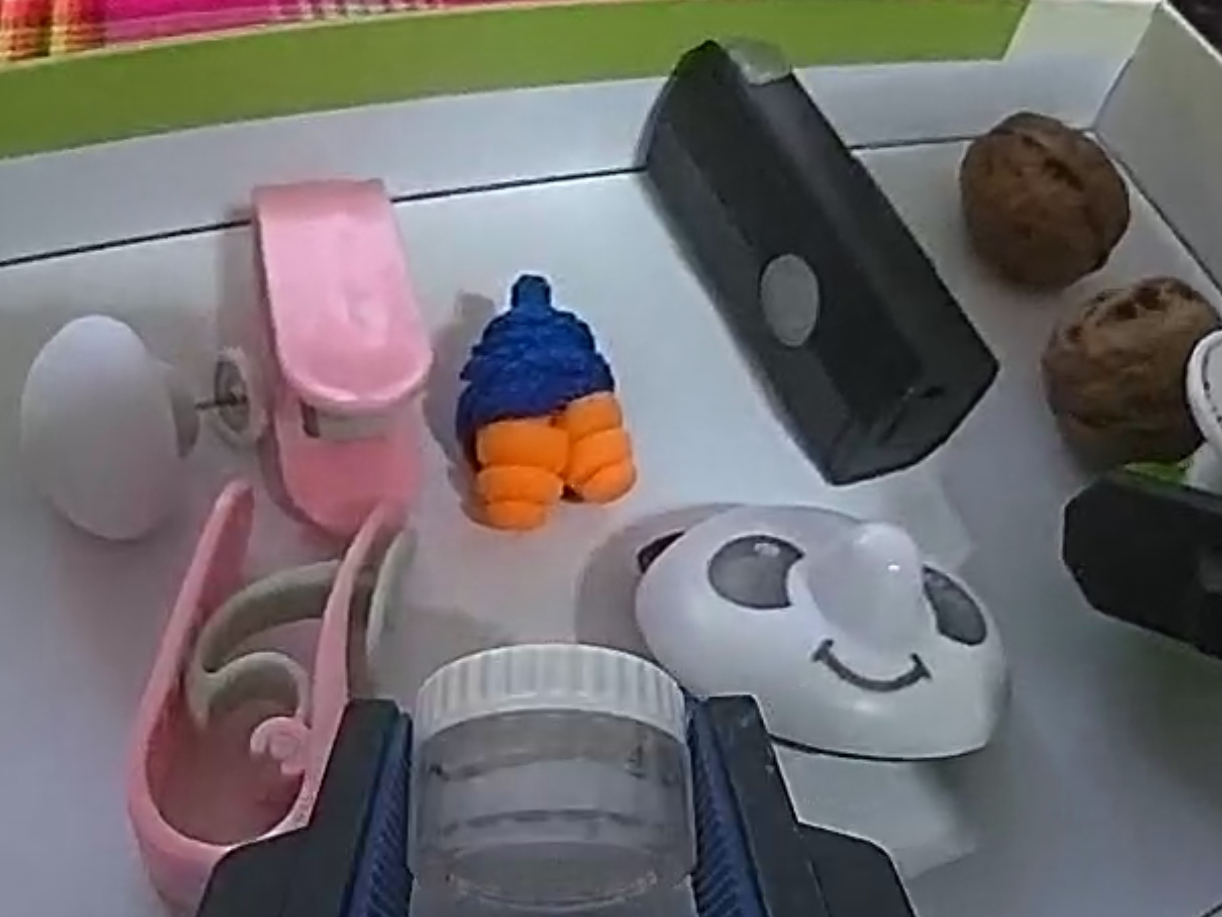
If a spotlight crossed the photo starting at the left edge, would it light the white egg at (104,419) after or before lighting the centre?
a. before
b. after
a. before

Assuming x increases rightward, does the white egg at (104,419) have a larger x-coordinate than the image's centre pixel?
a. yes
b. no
b. no

